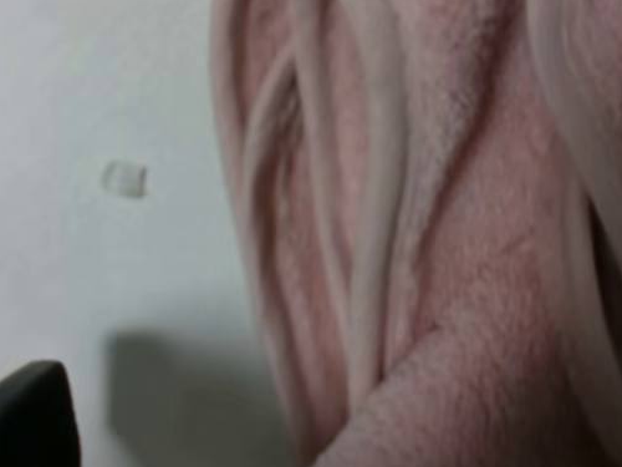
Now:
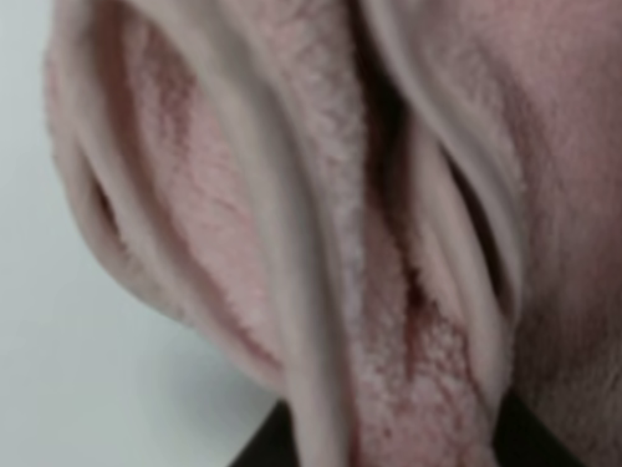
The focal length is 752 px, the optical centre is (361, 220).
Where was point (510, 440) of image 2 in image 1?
on the gripper
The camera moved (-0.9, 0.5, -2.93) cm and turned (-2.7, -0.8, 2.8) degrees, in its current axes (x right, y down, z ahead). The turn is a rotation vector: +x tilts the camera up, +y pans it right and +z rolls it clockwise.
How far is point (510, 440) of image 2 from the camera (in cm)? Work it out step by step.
In image 1: it moves with the camera, so can't triangulate
Estimated depth ≈ 9.2 cm
